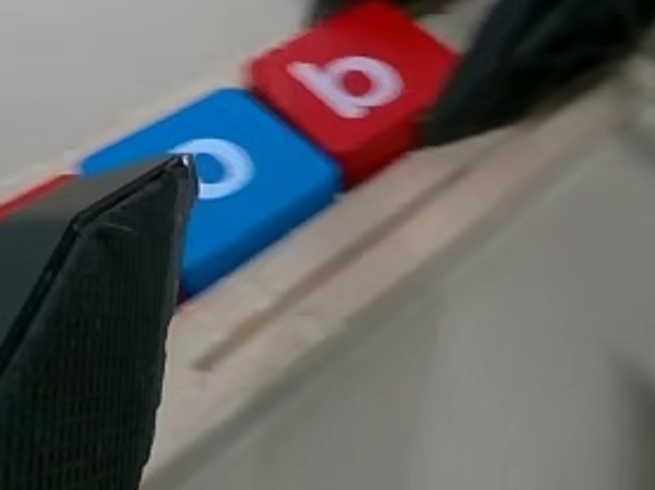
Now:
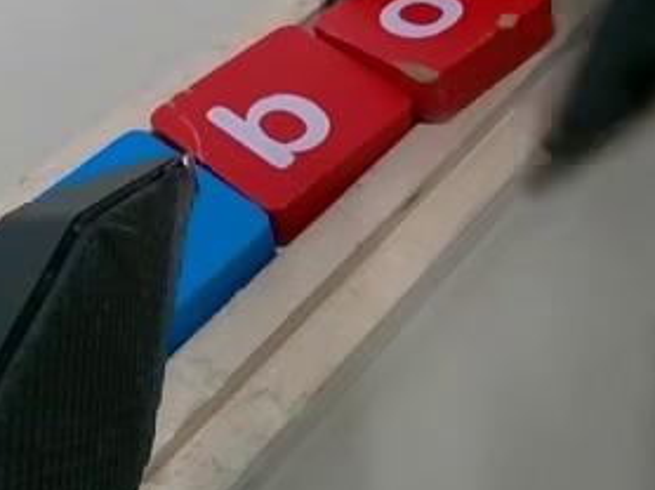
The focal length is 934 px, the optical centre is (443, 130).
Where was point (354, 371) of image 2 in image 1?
[372, 338]
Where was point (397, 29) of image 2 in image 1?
moved
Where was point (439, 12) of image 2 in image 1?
moved
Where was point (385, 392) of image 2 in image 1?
[395, 361]
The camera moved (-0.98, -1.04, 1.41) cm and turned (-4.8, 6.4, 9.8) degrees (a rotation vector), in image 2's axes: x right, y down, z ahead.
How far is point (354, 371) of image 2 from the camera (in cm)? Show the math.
In image 1: (372, 338)
Lens distortion: small
Corrected for the turn = (372, 338) rotated by (4.8, -6.4, -9.8) degrees = (298, 277)
Shift in y = 277 − 371 = -94 px
Pixels from centre = 277 − 130 = 147 px
Depth = (focal length × move down − pixels from centre × move ahead) ÷ shift = (934 × (-1.04) − 147 × 1.41) ÷ (-94) = (-971.36 − 207.27) ÷ (-94) = -1178.63 ÷ (-94) = 12.5 cm
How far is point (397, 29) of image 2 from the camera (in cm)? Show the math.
In image 1: it moved, so can't triangulate
Estimated depth ≈ 16.2 cm
